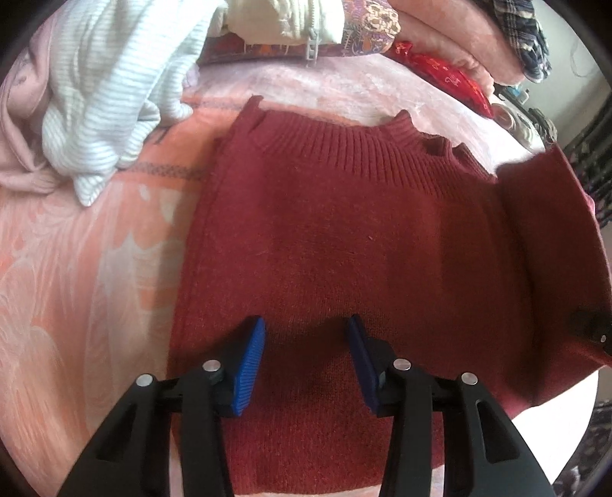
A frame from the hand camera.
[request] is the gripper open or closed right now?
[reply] the gripper is open, with a clear gap between its fingers.
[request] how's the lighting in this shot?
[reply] it's lit well enough to see things clearly, with a brighter patch toward the upper right.
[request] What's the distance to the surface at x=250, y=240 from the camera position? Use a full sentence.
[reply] From the viewpoint of this photo, the surface at x=250, y=240 is 12.6 centimeters away.
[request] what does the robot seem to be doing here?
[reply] it looks like it's handling or folding a garment laid out on a bed.
